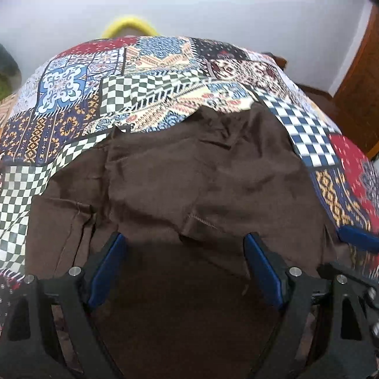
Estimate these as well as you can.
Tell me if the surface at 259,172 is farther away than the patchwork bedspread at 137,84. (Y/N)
N
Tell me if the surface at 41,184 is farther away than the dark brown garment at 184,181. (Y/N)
Y
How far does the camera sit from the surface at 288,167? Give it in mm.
139 mm
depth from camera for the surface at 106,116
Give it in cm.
25.1 cm
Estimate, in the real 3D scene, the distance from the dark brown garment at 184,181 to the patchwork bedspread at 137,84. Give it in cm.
23.9 cm
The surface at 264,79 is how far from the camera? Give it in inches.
13.3 in
